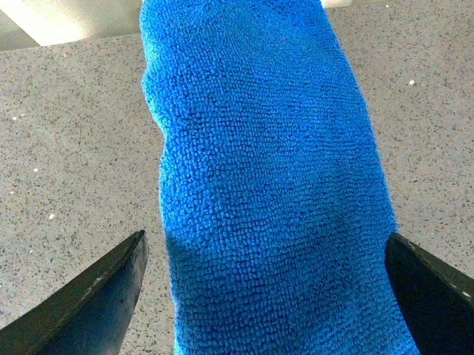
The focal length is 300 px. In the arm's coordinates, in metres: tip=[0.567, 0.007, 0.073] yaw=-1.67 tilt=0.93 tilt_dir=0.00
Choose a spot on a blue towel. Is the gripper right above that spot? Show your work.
Blue towel: at (277, 212)
Where the gripper would land: (262, 244)
Offset right in the image: about 0.006 m
Offset up in the image: about 0.011 m
Image right, in the arm's axes = (cos(yaw), sin(yaw)) = (cos(-1.67), sin(-1.67)) = (-0.099, -0.995)
Image up, in the arm's axes = (-sin(yaw), cos(yaw)) = (0.995, -0.099)
Move = offset right * image right + offset up * image up = 0.006 * (-0.099, -0.995) + 0.011 * (0.995, -0.099) = (0.010, -0.007) m
Target = tip + move = (0.567, 0.007) + (0.010, -0.007) = (0.577, 0.000) m
Distance to move = sqrt(0.010^2 + (-0.007)^2) = 0.012 m
Lined up (within 0.02 m)? 0.012 < 0.02, so yes
